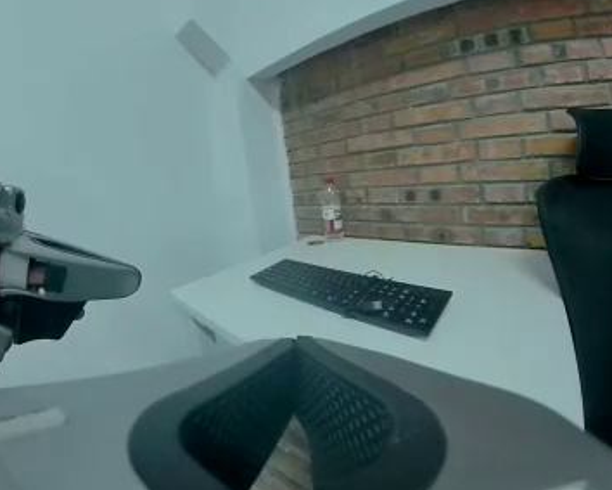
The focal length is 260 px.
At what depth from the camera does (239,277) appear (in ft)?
2.277

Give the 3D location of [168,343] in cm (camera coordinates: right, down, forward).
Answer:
(-50.4, 37.5, 89.1)

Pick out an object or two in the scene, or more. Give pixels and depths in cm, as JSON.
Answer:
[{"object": "keyboard", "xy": [351, 293], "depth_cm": 48.6}]

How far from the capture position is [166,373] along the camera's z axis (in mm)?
75

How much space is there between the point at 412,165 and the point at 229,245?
73.2cm

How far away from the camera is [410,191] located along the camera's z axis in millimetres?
758

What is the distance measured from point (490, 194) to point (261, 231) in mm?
776

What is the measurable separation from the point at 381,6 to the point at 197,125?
0.750 meters

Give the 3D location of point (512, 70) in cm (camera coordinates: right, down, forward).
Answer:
(52.9, -42.3, 47.6)

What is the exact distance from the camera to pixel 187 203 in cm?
90.9

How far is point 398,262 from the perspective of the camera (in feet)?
2.170

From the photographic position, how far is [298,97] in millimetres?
931

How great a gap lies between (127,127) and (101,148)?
11.4cm

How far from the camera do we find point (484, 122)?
56.7 centimetres

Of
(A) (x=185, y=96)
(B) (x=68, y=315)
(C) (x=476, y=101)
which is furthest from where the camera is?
(A) (x=185, y=96)

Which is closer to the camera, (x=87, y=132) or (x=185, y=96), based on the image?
(x=87, y=132)

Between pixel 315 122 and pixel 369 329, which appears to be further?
pixel 315 122

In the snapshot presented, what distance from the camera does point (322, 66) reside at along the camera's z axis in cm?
82.0
